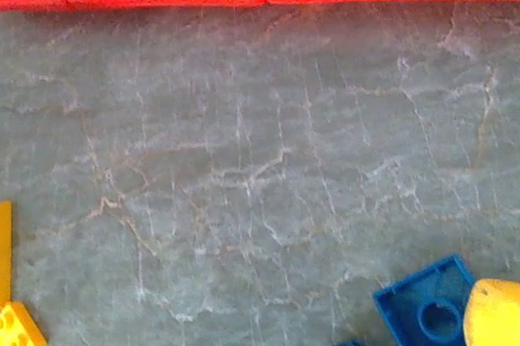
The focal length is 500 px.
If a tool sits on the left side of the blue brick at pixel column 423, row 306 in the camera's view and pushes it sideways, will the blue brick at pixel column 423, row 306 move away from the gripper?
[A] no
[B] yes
[B]
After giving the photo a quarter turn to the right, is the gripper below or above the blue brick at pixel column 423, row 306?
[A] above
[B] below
[A]
